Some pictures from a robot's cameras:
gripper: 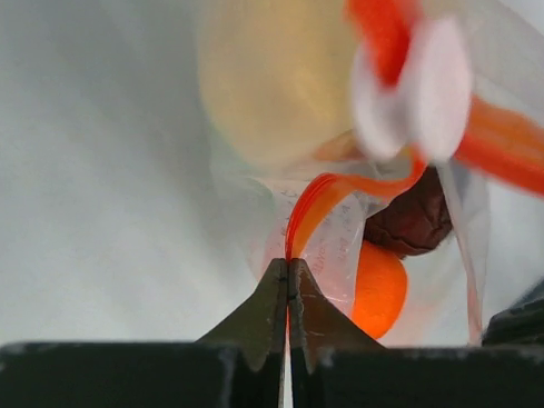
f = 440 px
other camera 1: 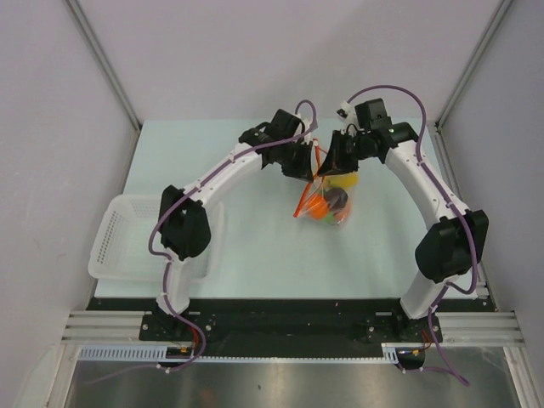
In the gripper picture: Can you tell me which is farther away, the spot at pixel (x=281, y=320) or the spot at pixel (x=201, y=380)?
The spot at pixel (x=281, y=320)
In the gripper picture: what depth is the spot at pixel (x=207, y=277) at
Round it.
0.30m
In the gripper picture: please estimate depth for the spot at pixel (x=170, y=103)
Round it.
0.27m
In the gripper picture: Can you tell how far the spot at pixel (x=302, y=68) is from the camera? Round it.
0.27m
